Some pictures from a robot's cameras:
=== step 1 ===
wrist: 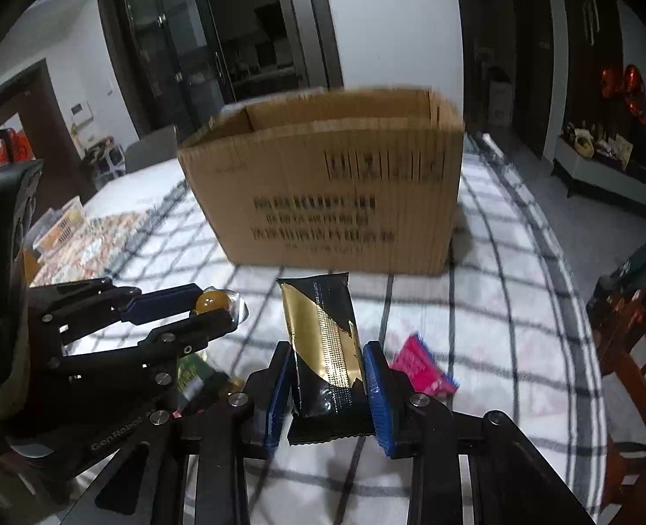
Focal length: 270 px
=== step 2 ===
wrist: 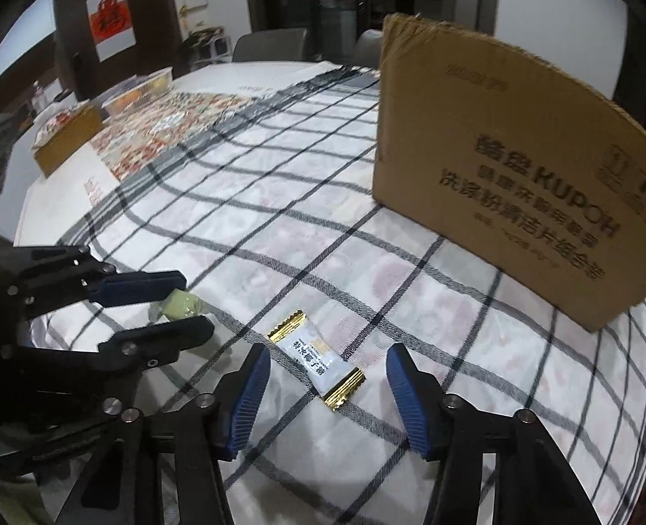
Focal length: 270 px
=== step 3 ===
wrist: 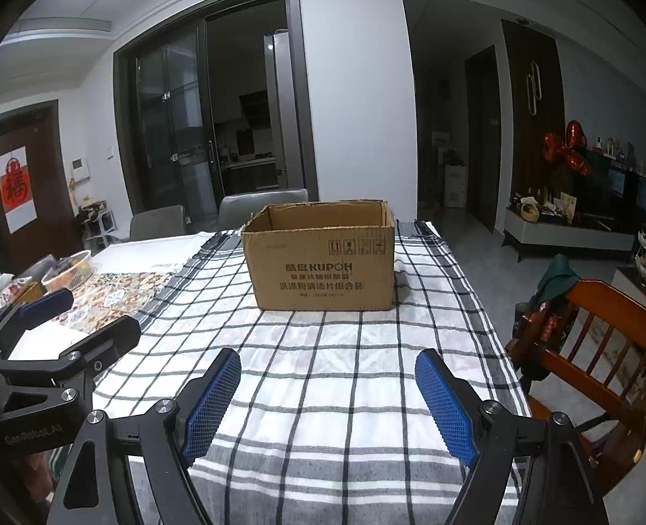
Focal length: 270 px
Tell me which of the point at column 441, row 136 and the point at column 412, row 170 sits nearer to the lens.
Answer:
The point at column 412, row 170.
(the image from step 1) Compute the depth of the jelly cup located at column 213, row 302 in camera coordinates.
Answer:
158 mm.
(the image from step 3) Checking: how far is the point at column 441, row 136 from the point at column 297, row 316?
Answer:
3752 mm.
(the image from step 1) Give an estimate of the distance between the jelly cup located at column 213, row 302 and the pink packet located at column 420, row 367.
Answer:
144 mm.
